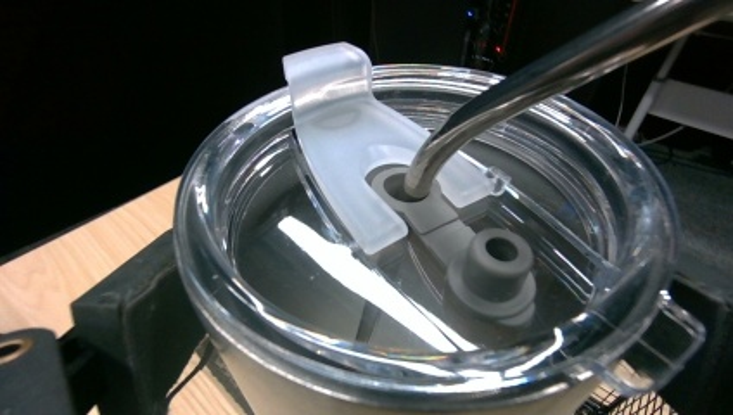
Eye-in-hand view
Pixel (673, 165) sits 161.3 centimeters from the camera.
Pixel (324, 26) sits 144.7 centimeters from the camera.
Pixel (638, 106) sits 149.9 centimeters from the camera.
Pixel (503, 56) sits 168.4 centimeters from the camera.
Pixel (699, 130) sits 158.6 centimeters from the camera.
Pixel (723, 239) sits 129.6 centimeters from the camera.
